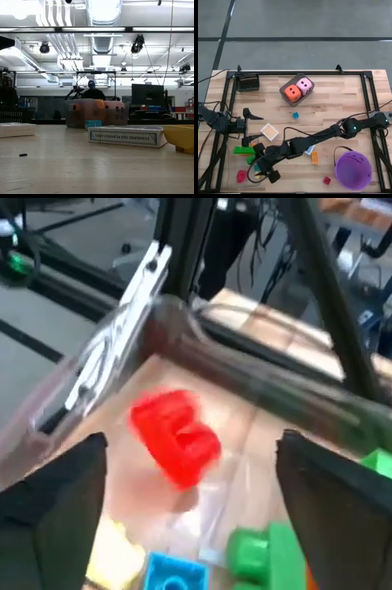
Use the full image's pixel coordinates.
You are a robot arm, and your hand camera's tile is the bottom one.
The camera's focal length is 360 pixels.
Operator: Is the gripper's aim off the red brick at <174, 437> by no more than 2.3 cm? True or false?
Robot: False
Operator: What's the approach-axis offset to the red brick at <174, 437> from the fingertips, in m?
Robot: About 0.110 m.
